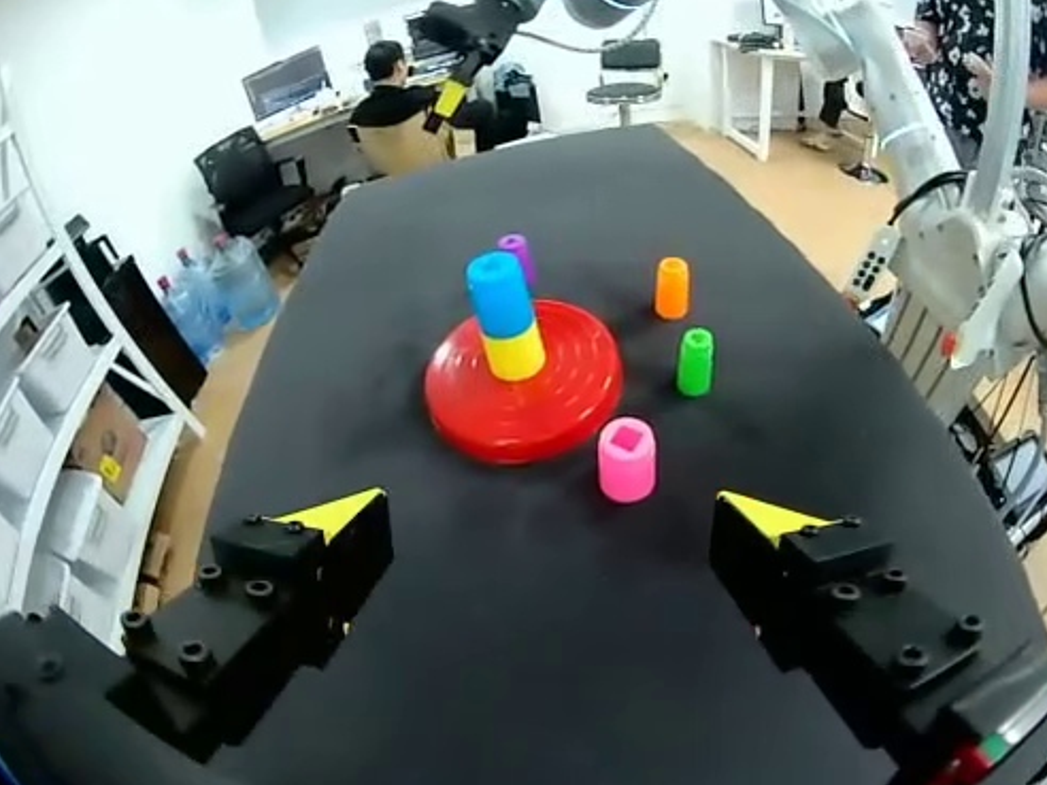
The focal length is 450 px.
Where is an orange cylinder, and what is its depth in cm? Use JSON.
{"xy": [671, 273], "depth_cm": 39.9}
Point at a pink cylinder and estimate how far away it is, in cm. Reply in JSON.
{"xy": [624, 441], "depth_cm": 28.7}
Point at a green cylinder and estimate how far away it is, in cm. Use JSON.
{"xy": [694, 347], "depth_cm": 32.7}
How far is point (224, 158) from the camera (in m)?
2.039
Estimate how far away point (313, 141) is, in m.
2.754
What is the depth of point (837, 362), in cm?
35.1
